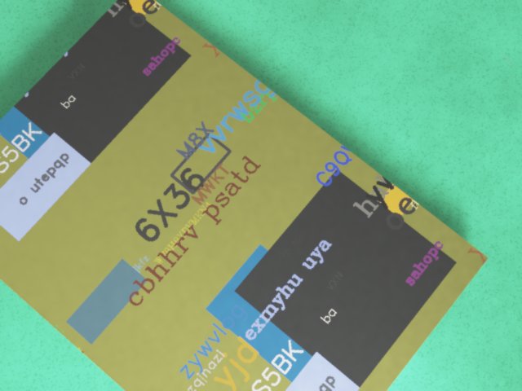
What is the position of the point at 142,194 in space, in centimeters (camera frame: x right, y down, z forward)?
(-5.8, -0.1, 36.3)

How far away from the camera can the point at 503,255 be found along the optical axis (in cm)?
37.3

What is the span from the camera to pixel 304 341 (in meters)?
0.345

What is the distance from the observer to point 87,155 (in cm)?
36.8

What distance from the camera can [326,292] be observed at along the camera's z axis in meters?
0.351

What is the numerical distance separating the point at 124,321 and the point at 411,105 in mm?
184

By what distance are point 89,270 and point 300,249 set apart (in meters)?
0.101

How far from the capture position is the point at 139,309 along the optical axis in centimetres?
34.9

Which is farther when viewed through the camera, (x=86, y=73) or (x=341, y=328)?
(x=86, y=73)

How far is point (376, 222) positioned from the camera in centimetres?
35.9

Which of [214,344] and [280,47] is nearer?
[214,344]

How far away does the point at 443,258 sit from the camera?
355 millimetres

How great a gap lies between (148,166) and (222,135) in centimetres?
3.9

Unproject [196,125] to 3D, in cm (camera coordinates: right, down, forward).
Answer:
(-3.2, -3.5, 37.2)

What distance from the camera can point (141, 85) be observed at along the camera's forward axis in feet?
1.238

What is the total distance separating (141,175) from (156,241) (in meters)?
0.034

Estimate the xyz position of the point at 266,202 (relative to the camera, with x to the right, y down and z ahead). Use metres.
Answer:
(0.003, 0.003, 0.362)

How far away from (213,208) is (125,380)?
0.090m

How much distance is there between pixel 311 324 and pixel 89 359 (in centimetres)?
10.9

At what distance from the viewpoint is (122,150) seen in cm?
36.9
